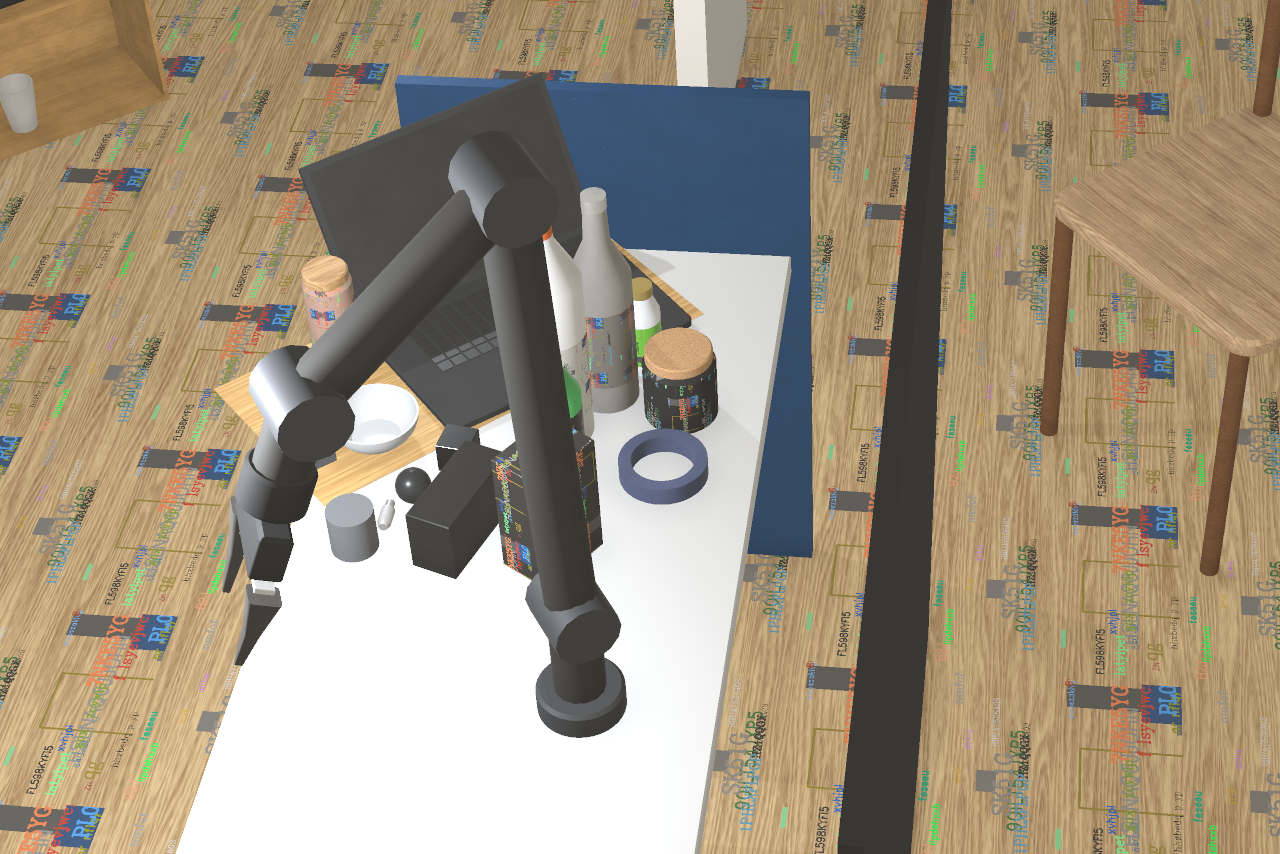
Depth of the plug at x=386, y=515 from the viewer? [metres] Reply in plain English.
The depth is 2.90 meters.
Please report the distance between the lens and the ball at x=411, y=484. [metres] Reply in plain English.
Close to 2.91 meters.
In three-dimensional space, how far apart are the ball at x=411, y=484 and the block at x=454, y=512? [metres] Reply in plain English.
Just about 0.12 meters.
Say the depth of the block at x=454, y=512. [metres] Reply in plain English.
It's about 2.81 meters away.
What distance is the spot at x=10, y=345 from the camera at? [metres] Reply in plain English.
It's roughly 4.30 meters from the lens.
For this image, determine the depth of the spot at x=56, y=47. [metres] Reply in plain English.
Its depth is about 4.90 meters.
